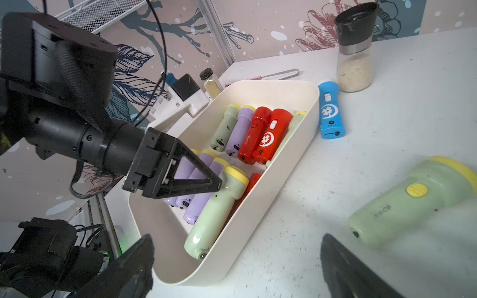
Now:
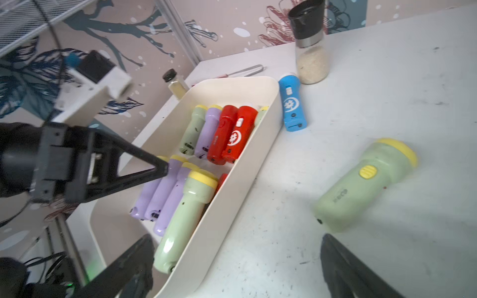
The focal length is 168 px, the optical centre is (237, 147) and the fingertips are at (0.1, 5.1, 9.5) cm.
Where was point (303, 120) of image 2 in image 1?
[341, 129]
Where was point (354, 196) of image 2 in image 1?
[399, 213]
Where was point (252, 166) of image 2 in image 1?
[284, 170]
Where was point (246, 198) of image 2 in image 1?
[275, 200]
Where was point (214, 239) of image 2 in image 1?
[242, 235]
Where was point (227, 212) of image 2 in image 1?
[257, 211]
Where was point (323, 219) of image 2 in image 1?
[360, 232]
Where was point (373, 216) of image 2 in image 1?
[418, 239]
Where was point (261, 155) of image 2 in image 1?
[294, 159]
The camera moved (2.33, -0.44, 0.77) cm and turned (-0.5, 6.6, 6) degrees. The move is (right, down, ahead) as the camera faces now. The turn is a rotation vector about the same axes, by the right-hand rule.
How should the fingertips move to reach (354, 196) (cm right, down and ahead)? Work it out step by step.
Same point in image 1: (399, 213)
Lens distortion: small
Without the rotation = (399, 213) rotated by (0.5, -6.6, -6) degrees = (370, 190)
Shift in x = 370 - 354 = 16 px
Pixels from centre = 370 - 237 = 133 px
Depth = (focal length * move right - pixels from centre * move ahead) / shift = (168 * 2.33 - 133 * 0.77) / 16 = (391.44 - 102.41) / 16 = 289.03 / 16 = 18.1 cm
Right of the camera ~ 12.7 cm
Down from the camera ~ 4.9 cm
From the fingertips = (right, down, depth) - fingertips = (12.7, 4.9, 18.1) - (0.1, 5.1, 9.5) = (12.6, -0.2, 8.6) cm
Is that point where the fingertips would close? no
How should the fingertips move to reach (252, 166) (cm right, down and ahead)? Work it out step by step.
Same point in image 1: (284, 170)
Lens distortion: small
Without the rotation = (284, 170) rotated by (0.5, -6.6, -6) degrees = (266, 164)
Shift in x = 266 - 252 = 14 px
Pixels from centre = 266 - 237 = 29 px
Depth = (focal length * move right - pixels from centre * move ahead) / shift = (168 * 2.33 - 29 * 0.77) / 14 = (391.44 - 22.33) / 14 = 369.11 / 14 = 26.4 cm
Right of the camera ~ 2.3 cm
Down from the camera ~ 2.8 cm
From the fingertips = (right, down, depth) - fingertips = (2.3, 2.8, 26.4) - (0.1, 5.1, 9.5) = (2.2, -2.3, 16.9) cm
Is that point where the fingertips would close? no
